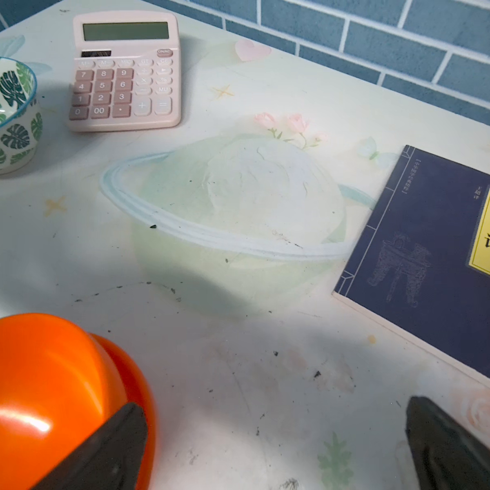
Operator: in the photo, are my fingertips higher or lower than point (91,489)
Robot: The fingertips are higher in the photo.
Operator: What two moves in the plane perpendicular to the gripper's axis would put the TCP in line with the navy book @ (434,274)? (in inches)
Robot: The alignment correction needed for the navy book @ (434,274) in the gripper's frame is 5.3 in to the right and 1.1 in down.
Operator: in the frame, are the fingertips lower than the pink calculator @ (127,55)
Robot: Yes.
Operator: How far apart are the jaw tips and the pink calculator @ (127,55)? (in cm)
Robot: Measured from the fingertips, the pink calculator @ (127,55) is 38.4 cm away.
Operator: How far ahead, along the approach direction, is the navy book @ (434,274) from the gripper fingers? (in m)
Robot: The navy book @ (434,274) lies ahead of the gripper tips, along the gripper axis, by 0.134 m.
